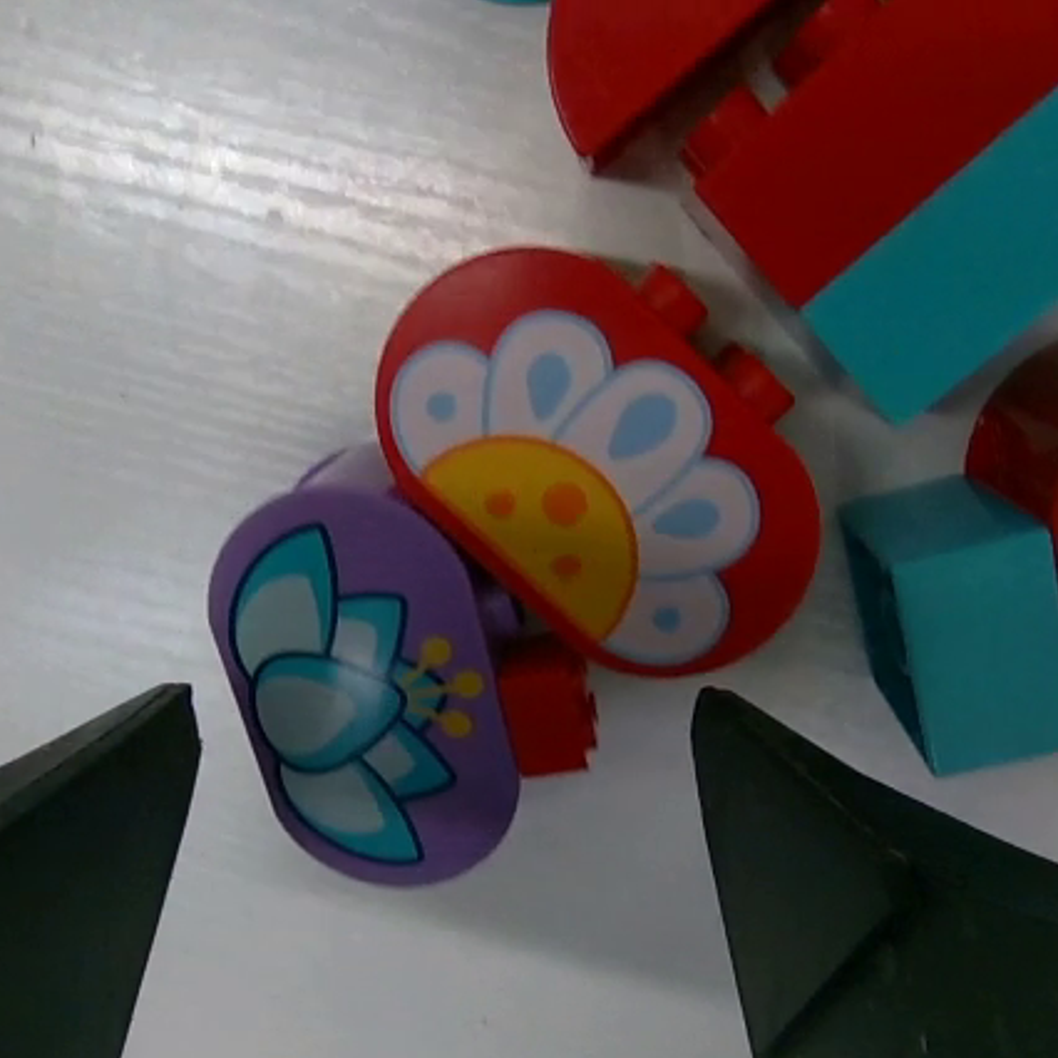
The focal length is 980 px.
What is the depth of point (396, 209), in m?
0.145
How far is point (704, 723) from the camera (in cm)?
14.1
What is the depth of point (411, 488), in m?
0.126
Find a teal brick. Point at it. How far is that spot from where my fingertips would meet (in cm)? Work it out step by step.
Where the fingertips would meet: pixel (440, 712), depth ≈ 14.9 cm
Teal brick: pixel (949, 567), depth ≈ 12.1 cm
Forward = object depth - fingertip depth = 12.1 - 14.9 = -2.8 cm
Right of the fingertips ≈ 6.5 cm
Down from the fingertips ≈ -2.1 cm
Straight-line distance = √(forward² + right² + down²) = √((-2.8)² + 6.5² + (-2.1)²) = 7.4 cm
